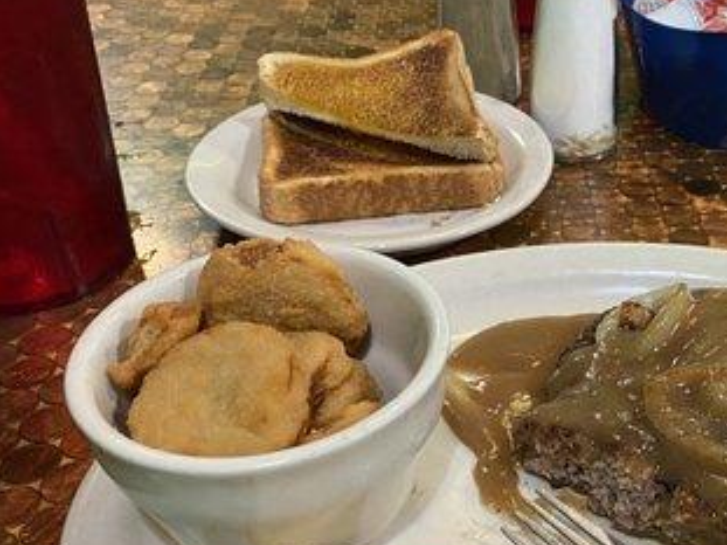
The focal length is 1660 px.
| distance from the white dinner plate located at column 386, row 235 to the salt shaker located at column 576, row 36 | 13 centimetres |
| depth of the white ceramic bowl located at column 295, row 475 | 44 centimetres |
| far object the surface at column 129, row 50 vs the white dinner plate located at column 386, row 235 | the surface at column 129, row 50 |
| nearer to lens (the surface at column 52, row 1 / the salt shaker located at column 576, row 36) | the surface at column 52, row 1 |
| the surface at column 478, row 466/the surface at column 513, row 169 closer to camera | the surface at column 478, row 466 |
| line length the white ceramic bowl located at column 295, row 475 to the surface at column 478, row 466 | 9 centimetres |
